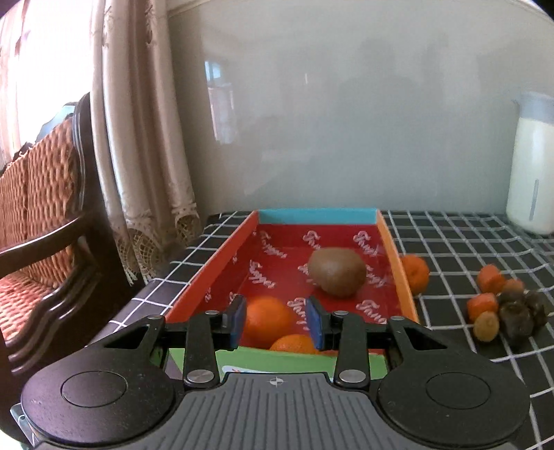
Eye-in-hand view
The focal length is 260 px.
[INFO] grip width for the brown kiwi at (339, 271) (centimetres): 5.8
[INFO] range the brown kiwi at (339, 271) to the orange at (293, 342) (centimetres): 10.1
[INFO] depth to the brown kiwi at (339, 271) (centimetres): 24.1
